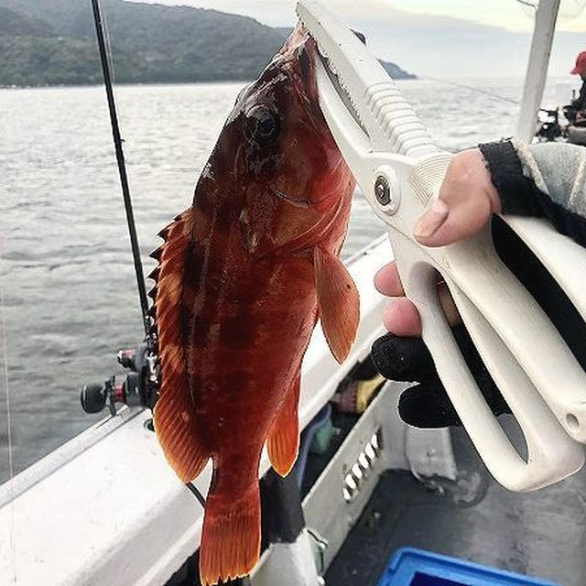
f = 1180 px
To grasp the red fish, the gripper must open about 0.096m.
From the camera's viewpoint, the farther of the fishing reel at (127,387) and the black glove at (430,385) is the fishing reel.
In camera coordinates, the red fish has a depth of 0.567m.
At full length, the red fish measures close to 0.269m.
